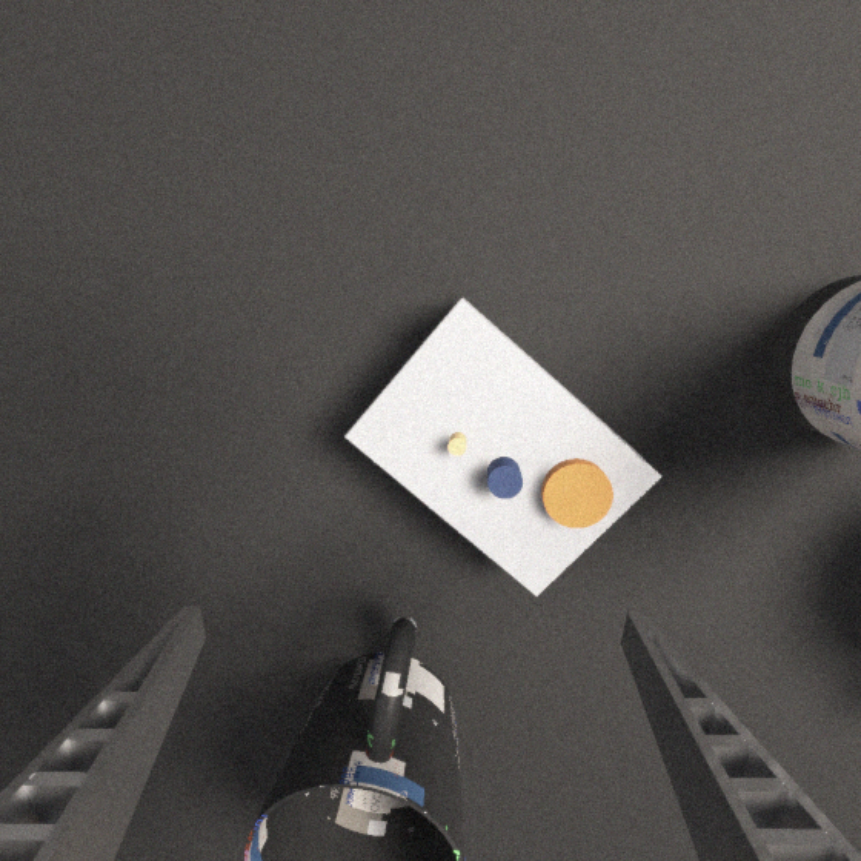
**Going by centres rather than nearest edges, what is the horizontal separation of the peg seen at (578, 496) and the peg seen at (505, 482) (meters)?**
About 0.026 m.

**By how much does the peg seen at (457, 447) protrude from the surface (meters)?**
About 0.009 m.

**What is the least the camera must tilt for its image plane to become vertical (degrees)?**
About 76°.

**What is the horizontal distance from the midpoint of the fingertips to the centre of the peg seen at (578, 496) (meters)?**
About 0.049 m.

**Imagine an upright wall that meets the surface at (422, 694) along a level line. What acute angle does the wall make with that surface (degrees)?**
About 6°.

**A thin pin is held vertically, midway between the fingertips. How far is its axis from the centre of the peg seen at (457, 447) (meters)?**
About 0.025 m.

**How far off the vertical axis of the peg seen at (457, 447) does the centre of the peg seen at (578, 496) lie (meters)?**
About 0.045 m.

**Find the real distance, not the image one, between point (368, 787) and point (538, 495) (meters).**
About 0.112 m.

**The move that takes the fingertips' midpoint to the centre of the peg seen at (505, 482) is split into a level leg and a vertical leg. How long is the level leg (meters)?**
About 0.027 m.

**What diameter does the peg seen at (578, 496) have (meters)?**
About 0.024 m.

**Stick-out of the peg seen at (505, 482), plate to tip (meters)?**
About 0.011 m.

